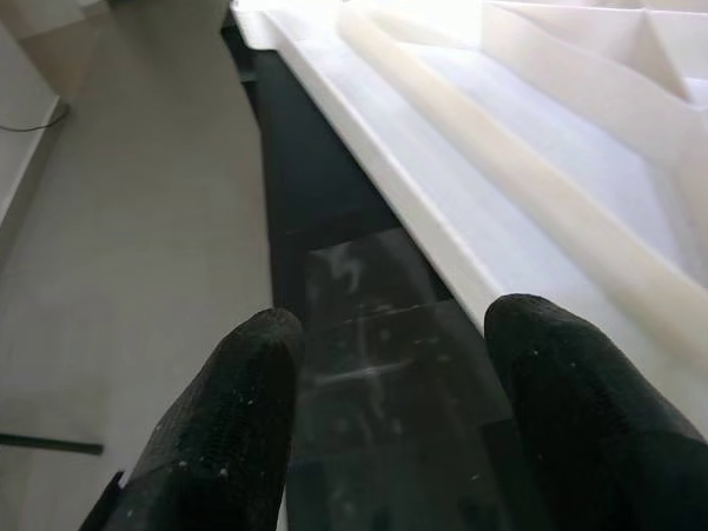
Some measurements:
whats closer to the camera pixel (262, 83) or pixel (611, 429)
a: pixel (611, 429)
b: pixel (262, 83)
Answer: a: pixel (611, 429)
What is the depth value of pixel (562, 349)?
a: 0.02 m
b: 0.14 m
c: 0.07 m
d: 0.04 m
Answer: c: 0.07 m
In this picture, how far from the camera is pixel (533, 263)?
a: 0.14 m
b: 0.22 m
c: 0.54 m
d: 0.35 m
Answer: b: 0.22 m
Relative to the camera, is pixel (357, 359) farther off than pixel (338, 203)?
a: Yes
b: No
Answer: b: No
distance from camera to pixel (701, 233)?
a: 0.21 m
b: 0.37 m
c: 0.66 m
Answer: a: 0.21 m
what's the real distance pixel (357, 359) to pixel (262, 83)
a: 0.31 m
b: 0.15 m
Answer: a: 0.31 m
How far is pixel (338, 203) to pixel (562, 349)?
a: 0.26 m
b: 0.13 m
Answer: a: 0.26 m
